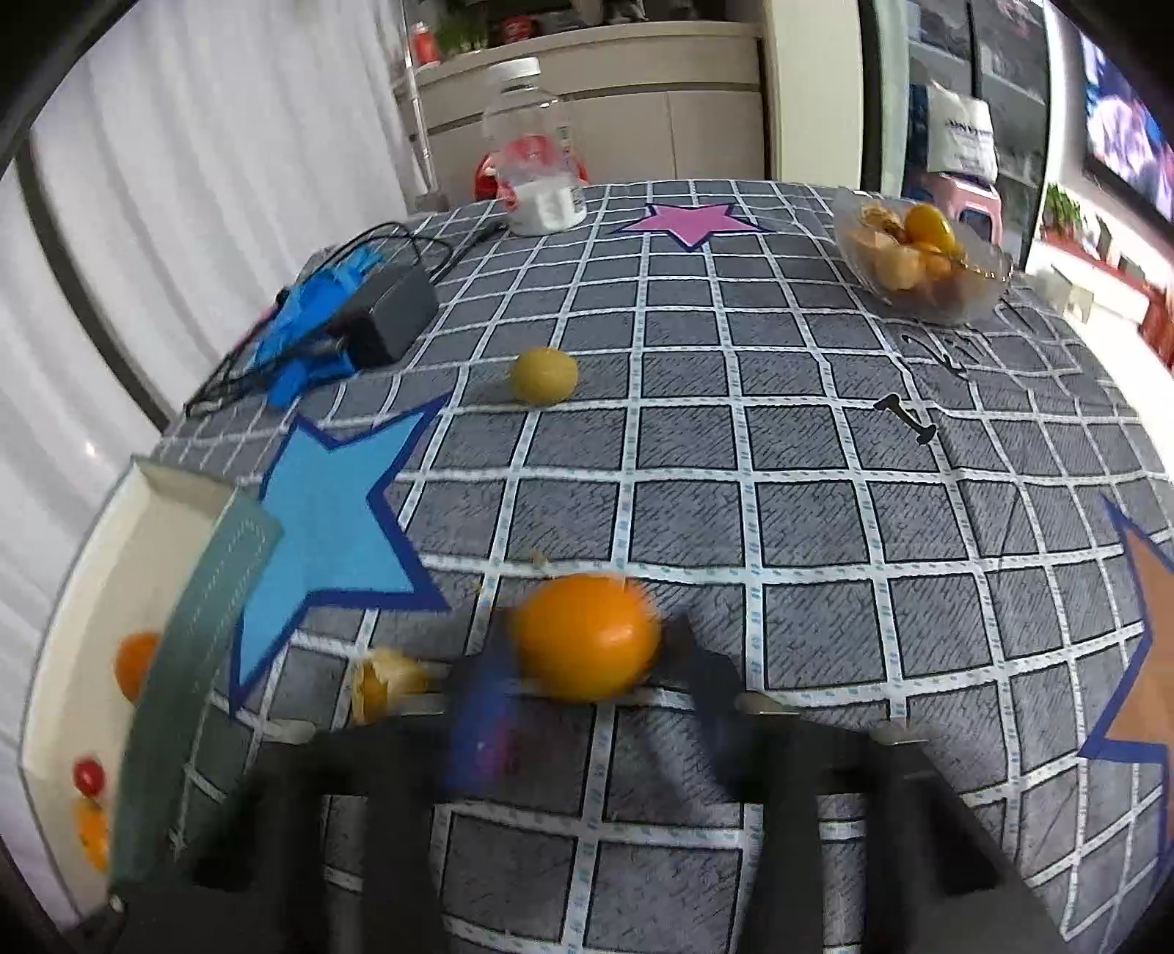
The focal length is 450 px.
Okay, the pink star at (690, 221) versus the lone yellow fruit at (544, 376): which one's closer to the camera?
The lone yellow fruit, I think.
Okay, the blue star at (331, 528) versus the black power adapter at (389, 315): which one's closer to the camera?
The blue star, I think.
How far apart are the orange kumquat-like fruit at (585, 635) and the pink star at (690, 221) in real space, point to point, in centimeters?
33.3 cm or so.
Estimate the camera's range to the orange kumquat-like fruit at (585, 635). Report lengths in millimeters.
103 mm.
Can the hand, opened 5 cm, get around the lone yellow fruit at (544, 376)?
yes
